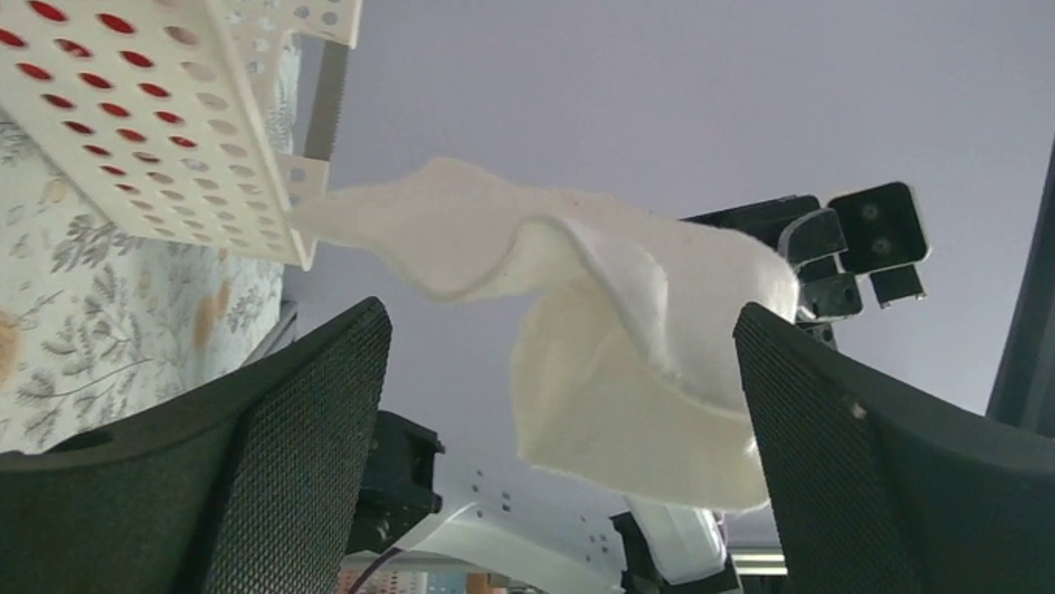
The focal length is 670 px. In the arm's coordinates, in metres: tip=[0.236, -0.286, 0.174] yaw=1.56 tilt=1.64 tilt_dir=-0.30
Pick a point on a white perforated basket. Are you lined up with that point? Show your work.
White perforated basket: pixel (117, 11)
Where the gripper would land if it went straight down: left of the picture
Error right in the picture ≈ -0.009 m, ignoring height (the point only appears right of the landing spot because of the viewpoint)
Error up in the picture ≈ -0.070 m
Picture right, in the arm's axes = (cos(yaw), sin(yaw)) = (cos(1.56), sin(1.56)) = (0.011, 1.000)
Picture up, in the arm's axes = (-sin(yaw), cos(yaw)) = (-1.000, 0.011)
Move = error right × picture right + error up × picture up = -0.009 × (0.011, 1.000) + (-0.070) × (-1.000, 0.011) = (0.070, -0.010) m
New position = tip + move = (0.236, -0.286) + (0.070, -0.010) = (0.306, -0.296) m
Distance to move = √(0.070² + (-0.010)²) = 0.071 m
Lined up (within 0.02 m)? 0.071 ≥ 0.02, so no
